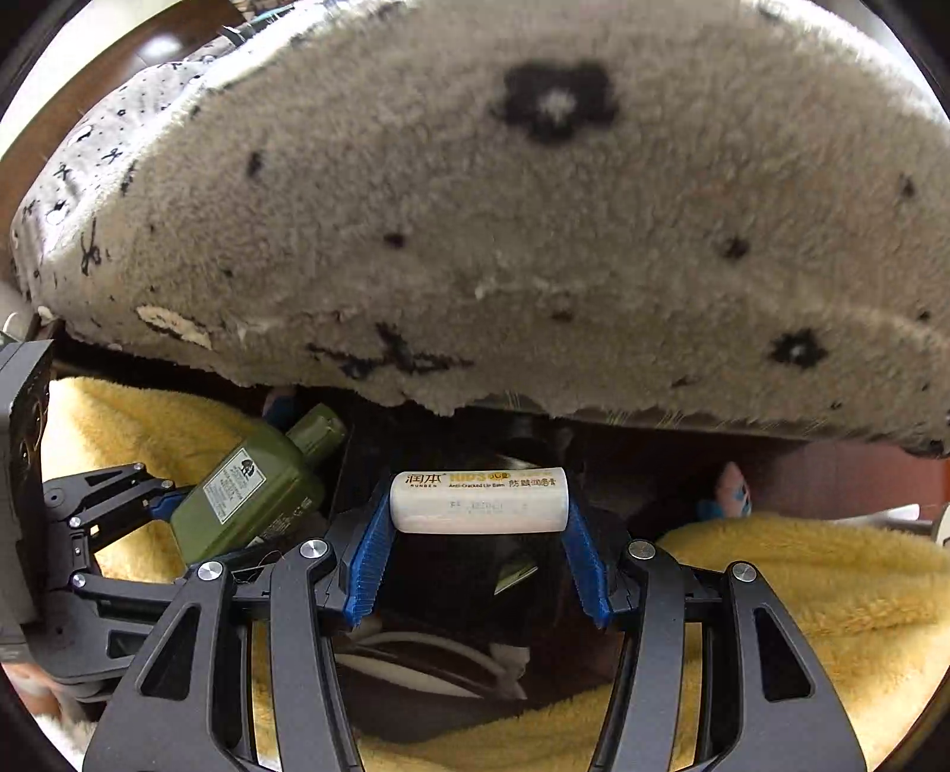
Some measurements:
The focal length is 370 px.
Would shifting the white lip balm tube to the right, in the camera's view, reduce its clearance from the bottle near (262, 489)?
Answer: no
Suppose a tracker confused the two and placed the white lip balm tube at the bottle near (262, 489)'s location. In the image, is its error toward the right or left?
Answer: left
